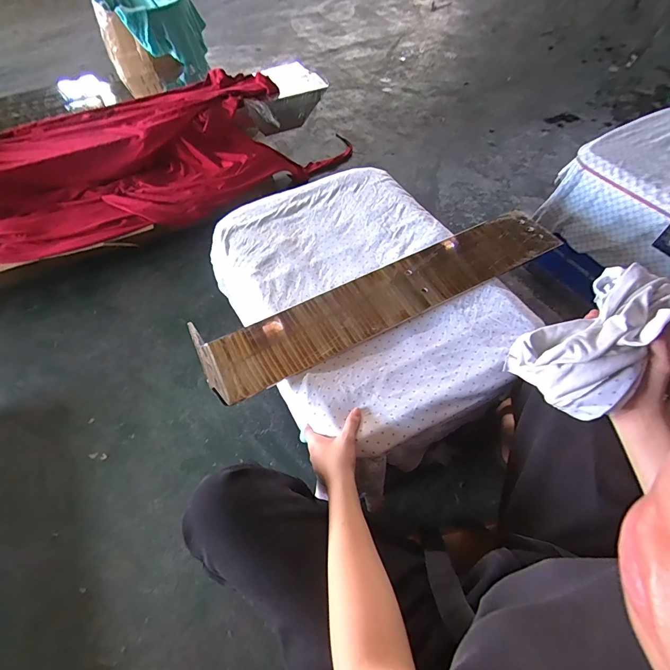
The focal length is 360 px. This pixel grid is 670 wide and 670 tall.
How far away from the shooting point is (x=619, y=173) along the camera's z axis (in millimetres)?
815

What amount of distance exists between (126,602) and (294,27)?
284.1 centimetres

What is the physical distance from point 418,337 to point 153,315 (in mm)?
866

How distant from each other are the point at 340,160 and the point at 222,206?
1.886 feet

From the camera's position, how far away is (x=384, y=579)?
15.23 inches

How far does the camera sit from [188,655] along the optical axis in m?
0.681

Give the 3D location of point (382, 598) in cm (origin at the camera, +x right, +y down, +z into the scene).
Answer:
(4.8, 26.5, 36.6)

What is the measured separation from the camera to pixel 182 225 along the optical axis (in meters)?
1.222

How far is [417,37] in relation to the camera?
2072 mm

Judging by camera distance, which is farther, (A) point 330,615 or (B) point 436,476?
(B) point 436,476

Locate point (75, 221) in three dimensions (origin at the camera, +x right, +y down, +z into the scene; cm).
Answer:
(-82.5, -36.1, 115.6)

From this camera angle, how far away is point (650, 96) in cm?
165.5

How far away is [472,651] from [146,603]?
0.759 meters

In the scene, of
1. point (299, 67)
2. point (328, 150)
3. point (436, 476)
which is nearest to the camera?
point (436, 476)

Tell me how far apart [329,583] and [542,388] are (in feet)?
1.081

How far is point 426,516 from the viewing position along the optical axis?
2.614 ft

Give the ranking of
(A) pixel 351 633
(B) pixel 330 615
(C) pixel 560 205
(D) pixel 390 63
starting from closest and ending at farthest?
(A) pixel 351 633 < (B) pixel 330 615 < (C) pixel 560 205 < (D) pixel 390 63

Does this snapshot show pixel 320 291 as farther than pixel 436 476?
No

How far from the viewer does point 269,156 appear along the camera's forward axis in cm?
134.1

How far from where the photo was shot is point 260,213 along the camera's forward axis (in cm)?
79.7

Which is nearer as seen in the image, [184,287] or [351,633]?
[351,633]

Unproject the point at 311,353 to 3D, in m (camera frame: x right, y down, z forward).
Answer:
(-0.039, 0.030, 0.601)

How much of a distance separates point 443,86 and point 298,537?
2091mm
